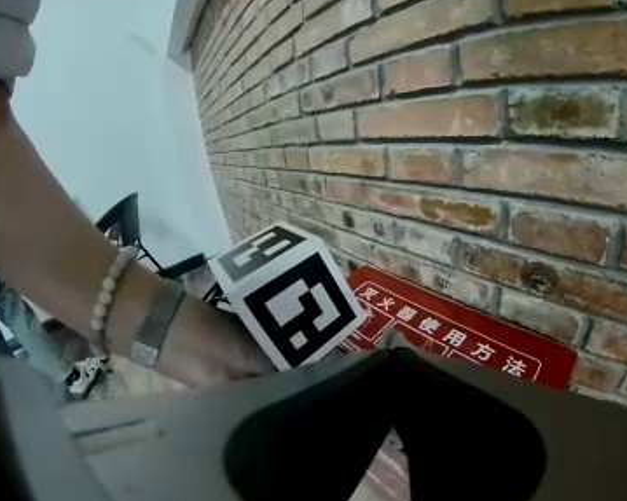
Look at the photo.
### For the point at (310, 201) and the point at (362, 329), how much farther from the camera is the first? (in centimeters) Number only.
27.9

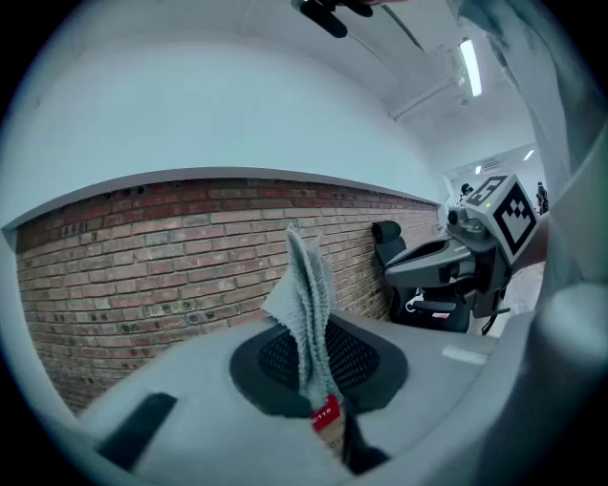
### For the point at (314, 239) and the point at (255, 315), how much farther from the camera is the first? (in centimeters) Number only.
20.4

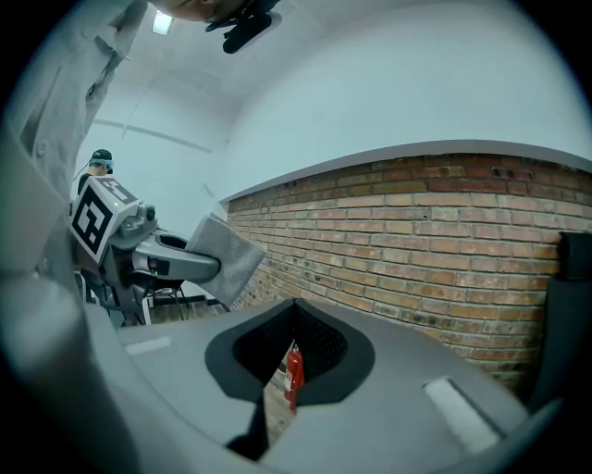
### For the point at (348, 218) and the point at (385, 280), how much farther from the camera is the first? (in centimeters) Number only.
14.8

